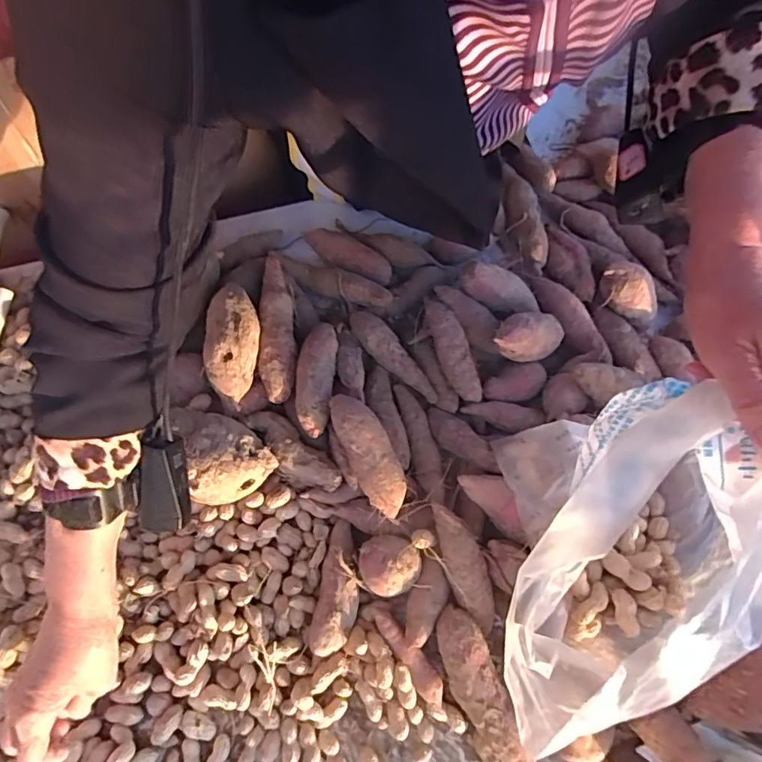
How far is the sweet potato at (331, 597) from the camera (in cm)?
49.4
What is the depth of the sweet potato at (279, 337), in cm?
54.5
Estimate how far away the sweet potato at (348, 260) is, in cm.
60.3
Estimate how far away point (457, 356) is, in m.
0.532
